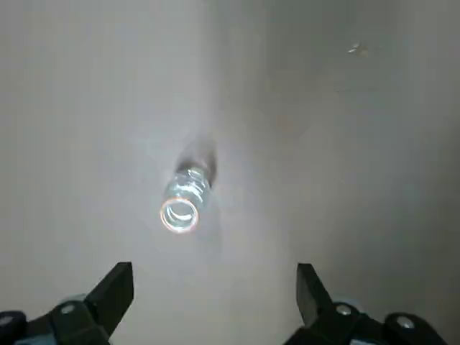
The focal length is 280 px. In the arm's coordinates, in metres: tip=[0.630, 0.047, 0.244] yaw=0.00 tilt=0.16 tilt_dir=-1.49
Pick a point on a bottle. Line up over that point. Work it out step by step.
Bottle: pixel (187, 192)
Where the gripper would land: (225, 163)
Error right in the image ≈ -0.046 m
Error up in the image ≈ -0.022 m
Image right, in the arm's axes = (cos(yaw), sin(yaw)) = (cos(0.00), sin(0.00)) = (1.000, 0.000)
Image up, in the arm's axes = (-sin(yaw), cos(yaw)) = (0.000, 1.000)
Move = error right × image right + error up × image up = -0.046 × (1.000, 0.000) + (-0.022) × (0.000, 1.000) = (-0.046, -0.022) m
Goal = tip + move = (0.630, 0.047) + (-0.046, -0.022) = (0.584, 0.025) m
Length of the move = √((-0.046)² + (-0.022)²) = 0.051 m
Already lined up (within 0.02 m)? 0.051 ≥ 0.02, so no
